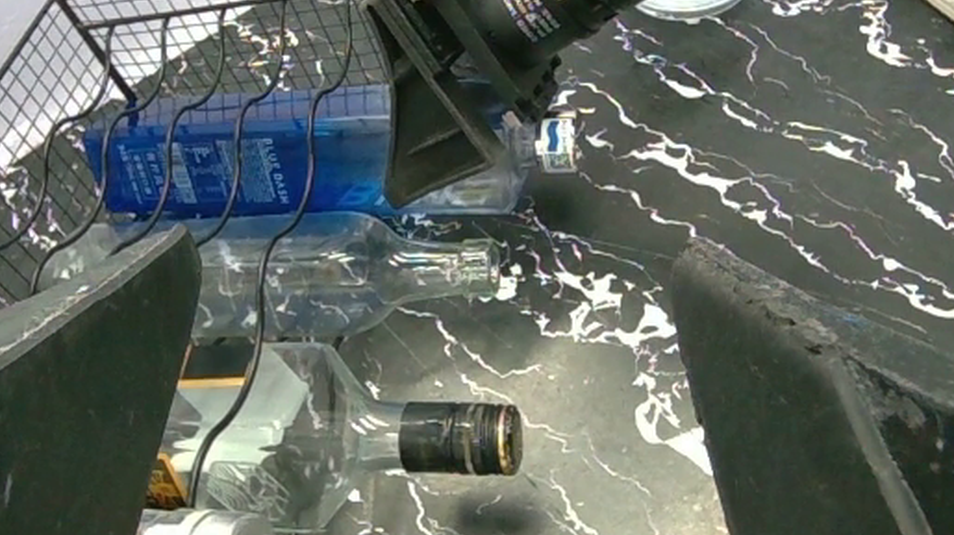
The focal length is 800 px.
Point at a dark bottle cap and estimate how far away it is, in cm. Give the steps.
Position in the image: (458, 439)
Endpoints: (399, 438), (521, 438)
Apparent span = 521 - 399 = 122 px
True span ≈ 5.1 cm
Depth = focal length · true span / apparent span = 800 · 5.1 / 122 = 33.4 cm
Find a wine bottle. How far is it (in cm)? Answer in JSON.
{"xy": [315, 434], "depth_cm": 34.5}
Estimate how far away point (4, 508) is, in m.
0.086
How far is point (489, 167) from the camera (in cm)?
39.0
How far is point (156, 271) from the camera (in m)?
0.131
